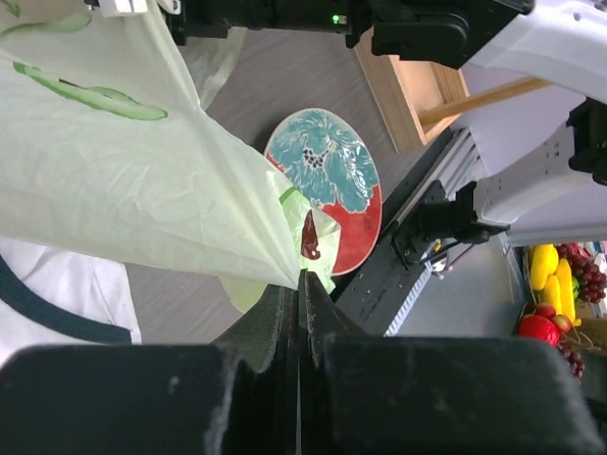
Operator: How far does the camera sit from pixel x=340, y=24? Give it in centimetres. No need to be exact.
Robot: 25 cm
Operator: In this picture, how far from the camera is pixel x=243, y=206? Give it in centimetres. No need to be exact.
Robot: 15 cm
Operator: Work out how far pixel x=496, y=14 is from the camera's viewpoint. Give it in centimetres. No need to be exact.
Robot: 23 cm
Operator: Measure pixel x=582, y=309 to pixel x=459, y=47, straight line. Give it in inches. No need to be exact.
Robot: 45 in
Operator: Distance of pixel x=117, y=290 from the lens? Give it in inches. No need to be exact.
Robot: 13 in
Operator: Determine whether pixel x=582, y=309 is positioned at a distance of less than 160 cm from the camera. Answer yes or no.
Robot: Yes
